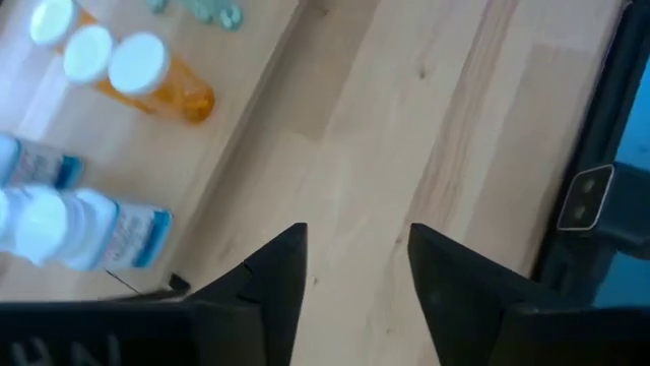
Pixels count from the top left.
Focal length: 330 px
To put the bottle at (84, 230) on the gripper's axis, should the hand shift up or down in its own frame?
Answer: Move down.
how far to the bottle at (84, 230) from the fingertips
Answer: Estimated at 181 millimetres.
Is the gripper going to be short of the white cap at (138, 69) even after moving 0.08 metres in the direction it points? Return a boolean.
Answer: True
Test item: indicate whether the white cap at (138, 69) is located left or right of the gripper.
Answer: left
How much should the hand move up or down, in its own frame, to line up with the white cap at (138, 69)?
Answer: Move the gripper 54 millimetres up.
